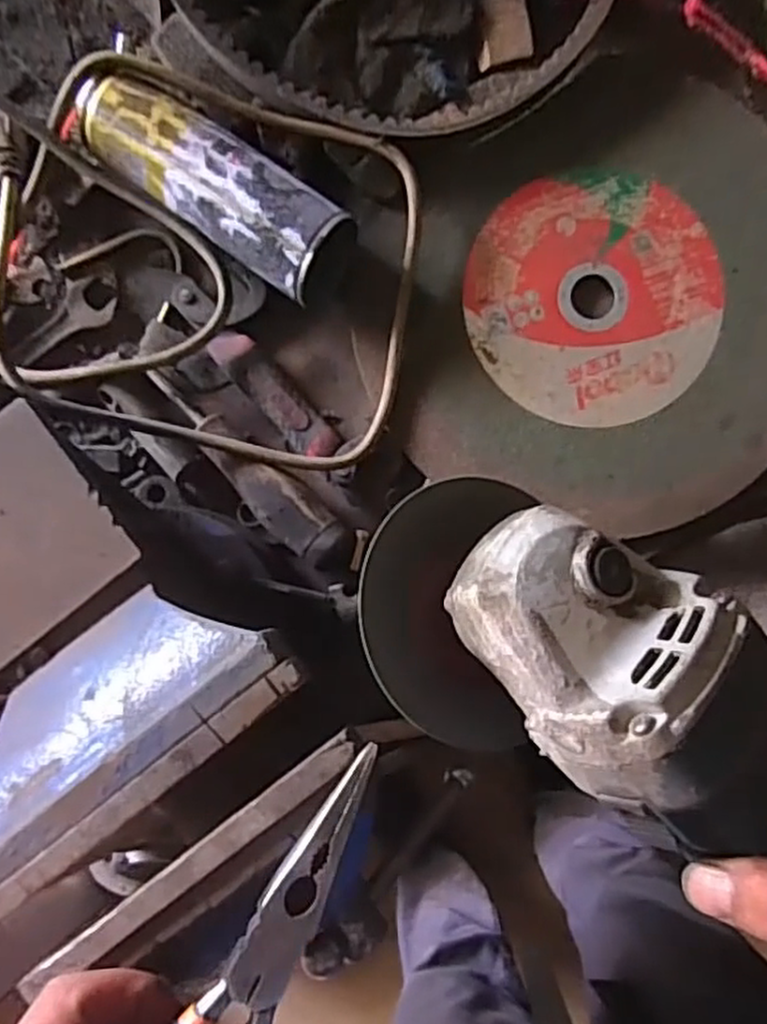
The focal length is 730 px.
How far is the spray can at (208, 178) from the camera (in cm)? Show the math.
Endpoints: (78, 90), (340, 272)
Real span ≈ 17.3 cm
Apparent span = √((340 − 78)² + (272 − 90)²) = 319 px
Depth = focal length × real span ÷ apparent span = 730 × 17.3 ÷ 319 = 39.6 cm
